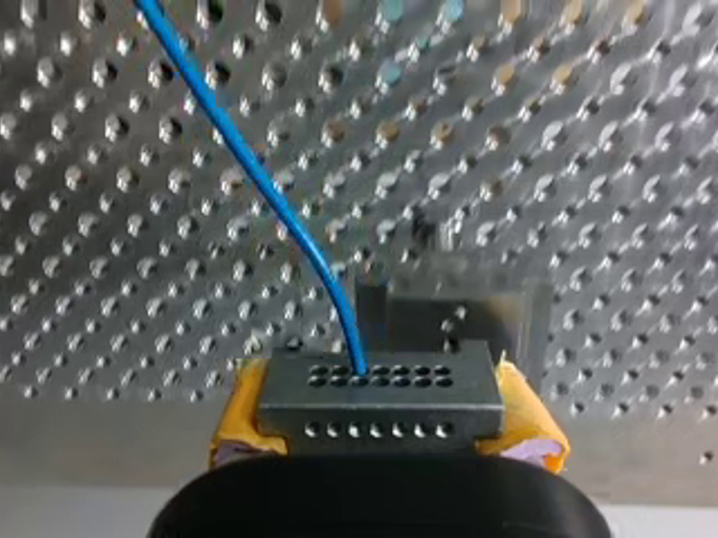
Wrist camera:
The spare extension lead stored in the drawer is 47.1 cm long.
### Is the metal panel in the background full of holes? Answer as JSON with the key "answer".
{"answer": "yes"}

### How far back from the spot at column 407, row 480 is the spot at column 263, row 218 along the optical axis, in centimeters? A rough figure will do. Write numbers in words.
nineteen centimetres

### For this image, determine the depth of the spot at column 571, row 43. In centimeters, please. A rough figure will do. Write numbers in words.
twenty-three centimetres

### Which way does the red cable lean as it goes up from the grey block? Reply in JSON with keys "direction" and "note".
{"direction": "up and to the left", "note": "the cable is blue, not red"}

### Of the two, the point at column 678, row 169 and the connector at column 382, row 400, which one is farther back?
the point at column 678, row 169

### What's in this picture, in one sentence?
A blue cable runs down into a dark grey block with rows of holes, held between orange-yellow padded gripper fingers in front of a perforated metal panel.

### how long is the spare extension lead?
47.1 cm

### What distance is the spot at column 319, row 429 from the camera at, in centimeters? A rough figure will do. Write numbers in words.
eleven centimetres

